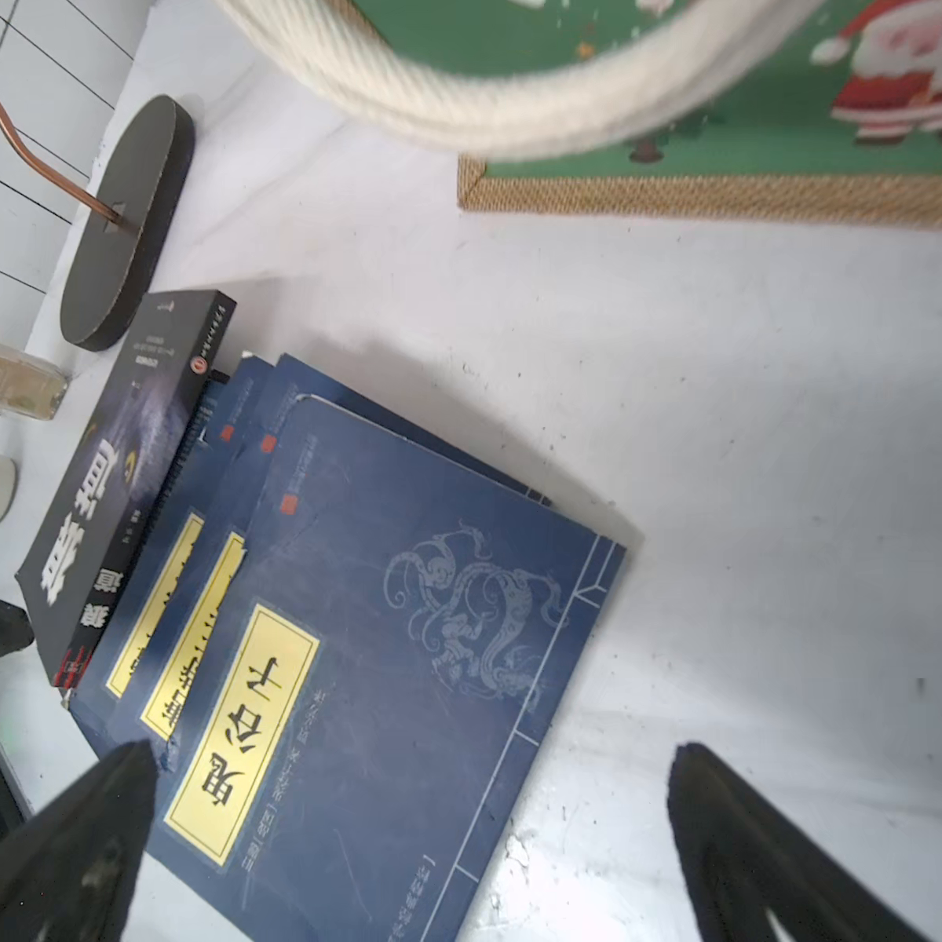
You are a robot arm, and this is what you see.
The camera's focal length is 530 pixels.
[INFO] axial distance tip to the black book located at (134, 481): 182 millimeters
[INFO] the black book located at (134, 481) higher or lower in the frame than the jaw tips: higher
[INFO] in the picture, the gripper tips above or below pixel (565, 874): above
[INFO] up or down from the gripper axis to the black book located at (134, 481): down
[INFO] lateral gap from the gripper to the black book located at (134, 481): 147 millimeters to the left
